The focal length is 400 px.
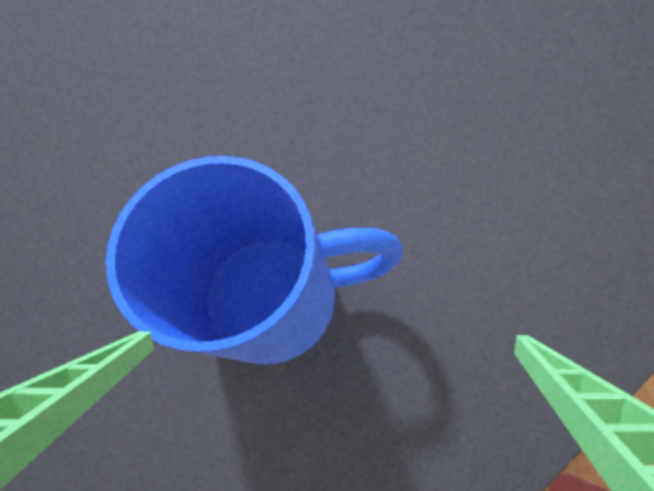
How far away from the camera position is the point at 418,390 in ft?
0.678

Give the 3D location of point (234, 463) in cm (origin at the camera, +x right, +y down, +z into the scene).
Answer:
(-4.7, 11.5, 20.5)

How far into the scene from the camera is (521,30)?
282 millimetres

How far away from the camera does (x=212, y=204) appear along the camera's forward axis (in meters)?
0.191

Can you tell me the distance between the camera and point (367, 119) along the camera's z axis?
26.9 cm

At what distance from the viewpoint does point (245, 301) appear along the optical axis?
0.230 m

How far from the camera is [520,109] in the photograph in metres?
0.260

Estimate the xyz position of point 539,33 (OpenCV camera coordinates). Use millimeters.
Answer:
(154, -151, 279)

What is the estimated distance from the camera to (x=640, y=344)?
0.201 metres

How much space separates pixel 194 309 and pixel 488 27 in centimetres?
27.5

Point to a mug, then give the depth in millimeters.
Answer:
(232, 261), 240 millimeters

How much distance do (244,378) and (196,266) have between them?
6.6 cm

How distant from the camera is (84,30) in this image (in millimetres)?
316
